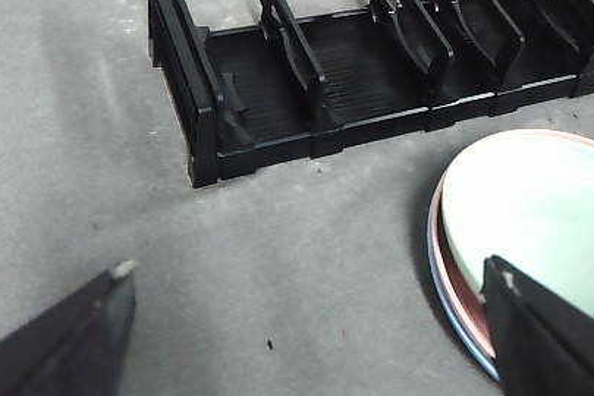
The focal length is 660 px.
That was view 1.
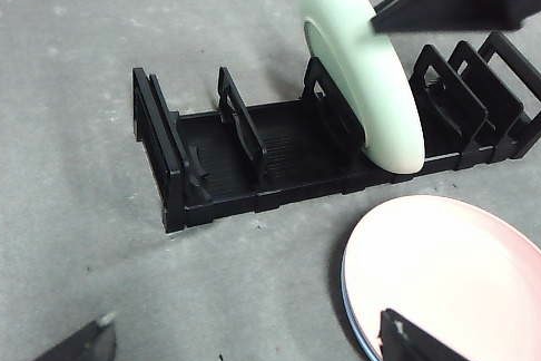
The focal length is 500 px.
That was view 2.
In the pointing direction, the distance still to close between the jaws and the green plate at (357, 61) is 258 mm.
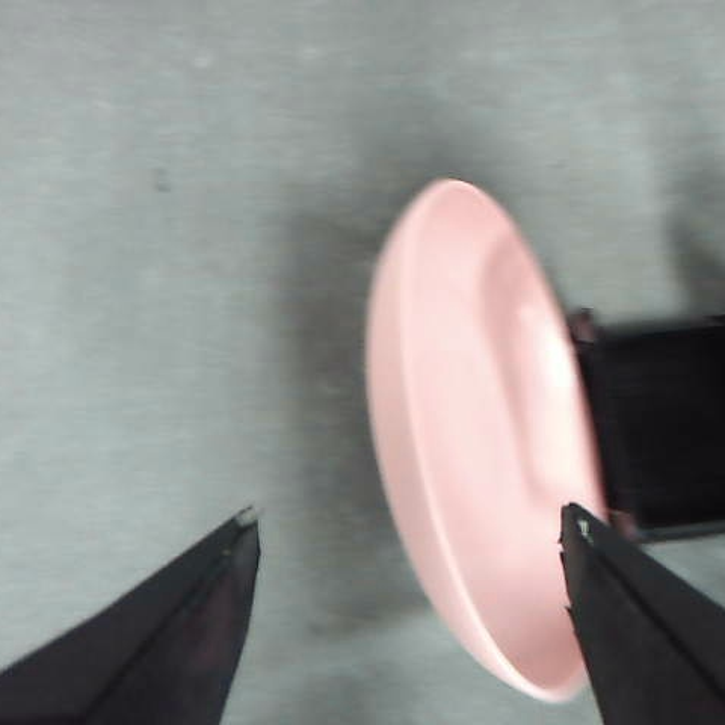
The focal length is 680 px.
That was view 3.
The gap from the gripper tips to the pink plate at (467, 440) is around 182 mm.
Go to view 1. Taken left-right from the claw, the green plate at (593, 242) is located 189 mm to the right.
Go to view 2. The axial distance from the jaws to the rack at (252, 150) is 306 mm.
